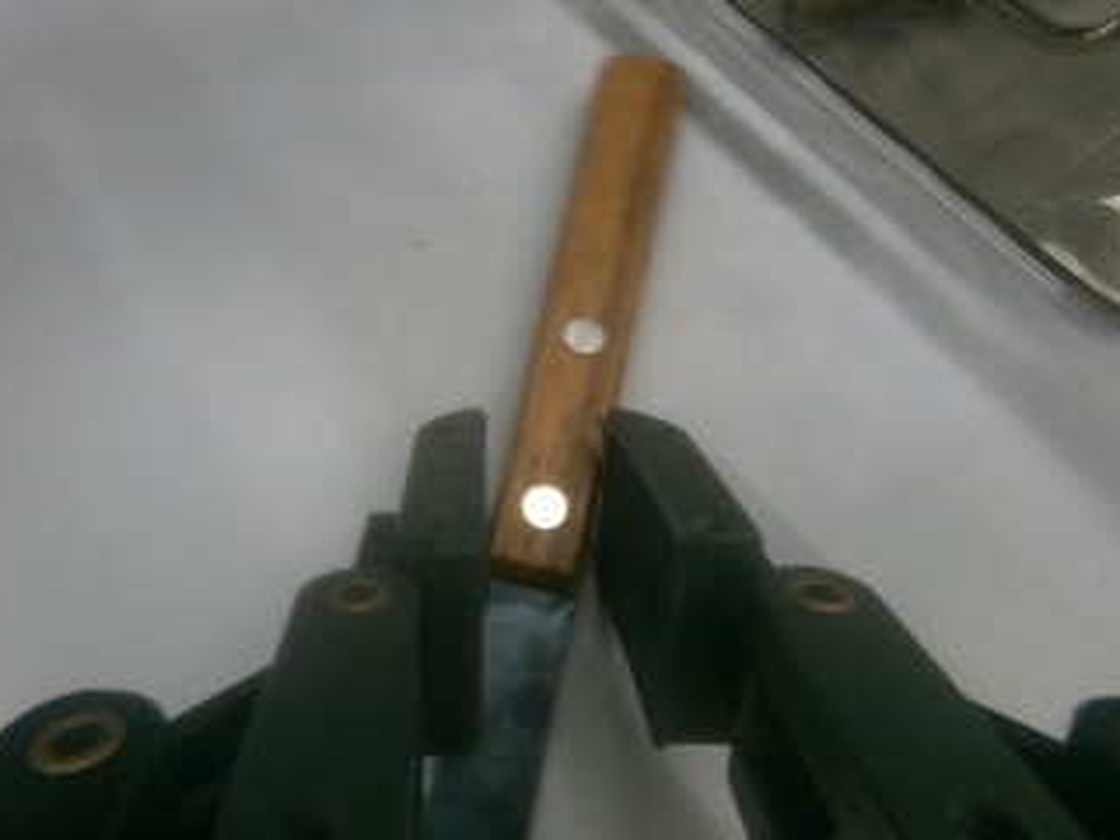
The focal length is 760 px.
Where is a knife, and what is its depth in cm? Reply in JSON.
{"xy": [484, 782], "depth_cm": 7.9}
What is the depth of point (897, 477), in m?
0.11
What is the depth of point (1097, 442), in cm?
11.4
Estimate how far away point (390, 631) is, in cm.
6.2
